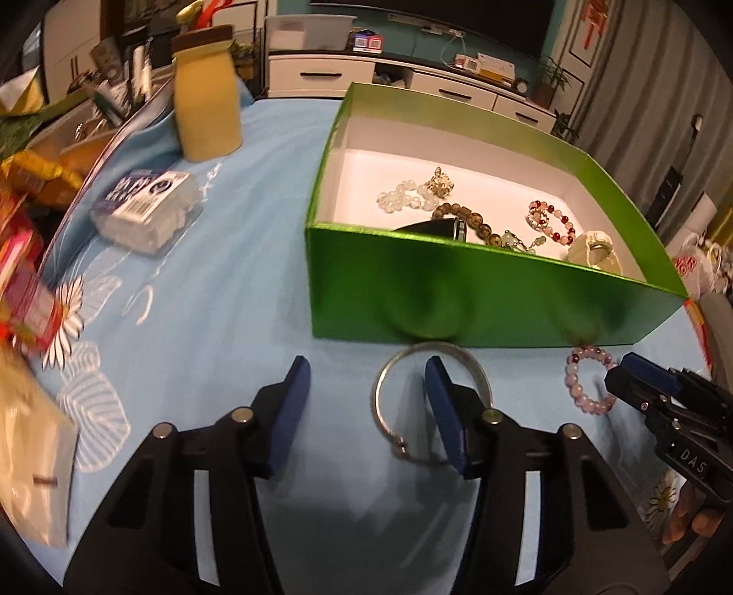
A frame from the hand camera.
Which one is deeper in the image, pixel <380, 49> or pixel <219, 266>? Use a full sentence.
For pixel <219, 266> versus pixel <380, 49>, the deeper object is pixel <380, 49>.
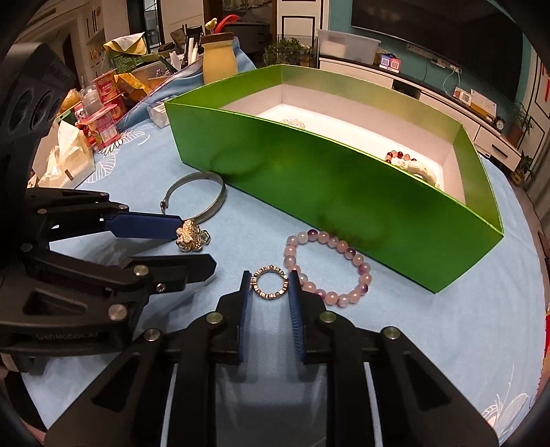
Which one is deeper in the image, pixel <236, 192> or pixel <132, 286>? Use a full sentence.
For pixel <132, 286> versus pixel <236, 192>, the deeper object is pixel <236, 192>.
